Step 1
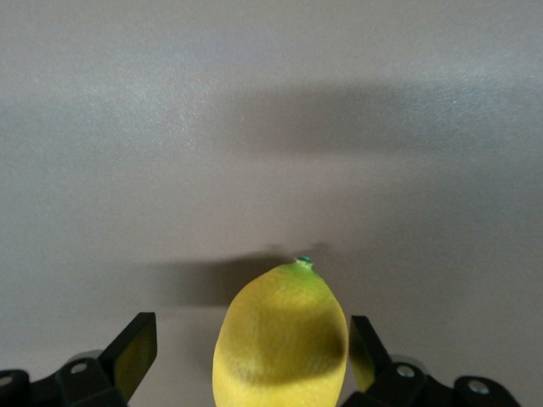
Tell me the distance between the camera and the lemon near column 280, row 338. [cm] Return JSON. {"estimate_cm": 13.2}
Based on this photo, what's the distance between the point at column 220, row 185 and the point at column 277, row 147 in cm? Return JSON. {"estimate_cm": 3.5}
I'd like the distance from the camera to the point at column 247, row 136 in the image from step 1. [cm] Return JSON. {"estimate_cm": 16.3}
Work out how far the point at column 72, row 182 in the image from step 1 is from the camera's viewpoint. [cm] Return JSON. {"estimate_cm": 16.9}
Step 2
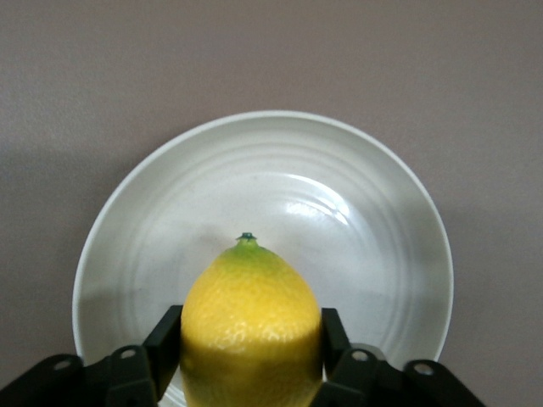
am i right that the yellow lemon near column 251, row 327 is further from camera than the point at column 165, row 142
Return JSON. {"estimate": false}
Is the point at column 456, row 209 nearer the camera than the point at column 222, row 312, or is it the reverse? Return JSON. {"estimate": "point at column 222, row 312"}
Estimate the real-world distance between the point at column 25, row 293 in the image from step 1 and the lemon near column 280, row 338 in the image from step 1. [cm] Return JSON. {"estimate_cm": 15.3}
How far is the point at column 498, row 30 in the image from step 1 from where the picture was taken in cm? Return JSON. {"estimate_cm": 15.1}
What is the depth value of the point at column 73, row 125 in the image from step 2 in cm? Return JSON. {"estimate_cm": 16.9}
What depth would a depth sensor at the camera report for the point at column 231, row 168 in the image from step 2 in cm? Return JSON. {"estimate_cm": 17.0}
